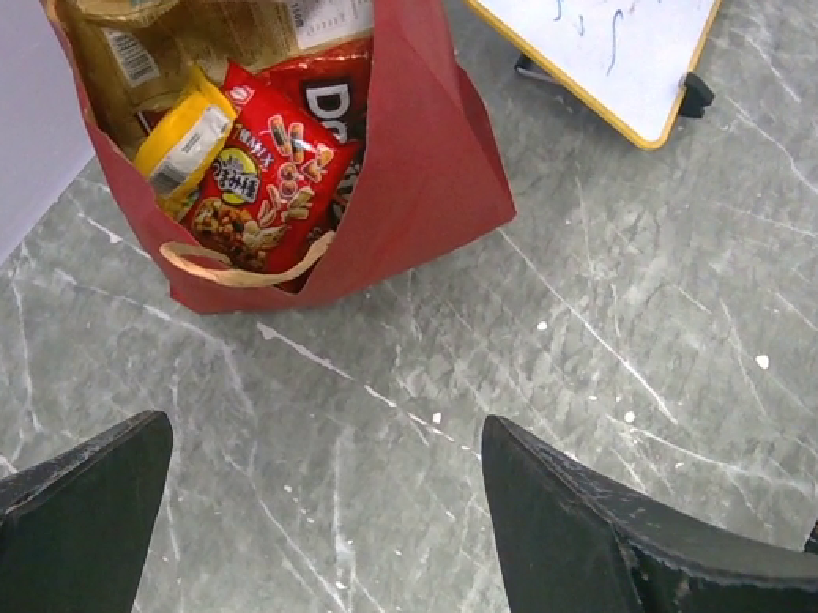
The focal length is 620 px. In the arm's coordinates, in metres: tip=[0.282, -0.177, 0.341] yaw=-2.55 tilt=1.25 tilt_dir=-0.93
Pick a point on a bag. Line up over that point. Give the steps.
Bag: pixel (432, 193)
Where the gripper would land: (430, 542)
Offset right in the image: about 0.018 m
Offset up in the image: about 0.190 m
Image right, in the arm's axes = (cos(yaw), sin(yaw)) = (cos(-2.55), sin(-2.55)) = (-0.830, -0.558)
Image up, in the arm's axes = (-sin(yaw), cos(yaw)) = (0.558, -0.830)
Move = offset right * image right + offset up * image up = 0.018 * (-0.830, -0.558) + 0.190 * (0.558, -0.830) = (0.091, -0.168) m
New position = tip + move = (0.282, -0.177) + (0.091, -0.168) = (0.373, -0.345) m
Distance to move = sqrt(0.091^2 + (-0.168)^2) = 0.191 m
Lined up already (within 0.02 m)? 0.191 >= 0.02, so no
